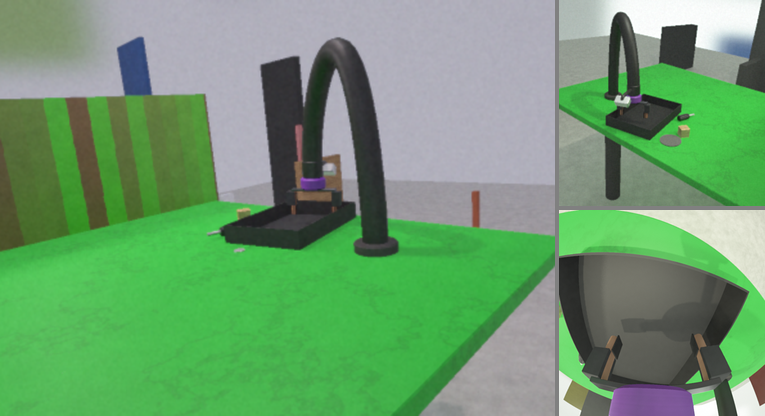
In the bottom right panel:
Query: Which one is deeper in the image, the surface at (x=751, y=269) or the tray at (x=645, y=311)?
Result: the surface at (x=751, y=269)
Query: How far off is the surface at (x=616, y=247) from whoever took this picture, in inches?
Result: ~3.8 inches
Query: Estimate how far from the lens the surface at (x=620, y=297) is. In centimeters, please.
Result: ~12.6 centimeters
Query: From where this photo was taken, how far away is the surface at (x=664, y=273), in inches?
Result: ~4.4 inches
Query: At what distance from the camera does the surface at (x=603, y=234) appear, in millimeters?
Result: ~87 millimeters
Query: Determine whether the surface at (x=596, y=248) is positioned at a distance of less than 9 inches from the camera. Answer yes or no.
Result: yes
